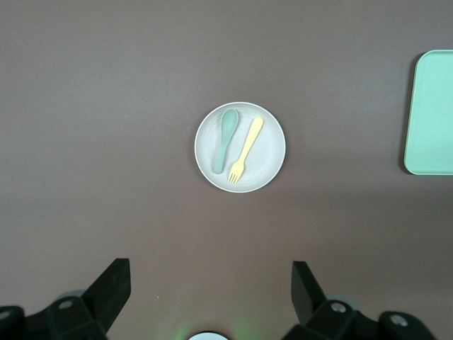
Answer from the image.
The breadth of the plate at (272, 152) is about 203mm.
The distance from the spoon at (225, 138) to the fork at (245, 149) is 51mm.
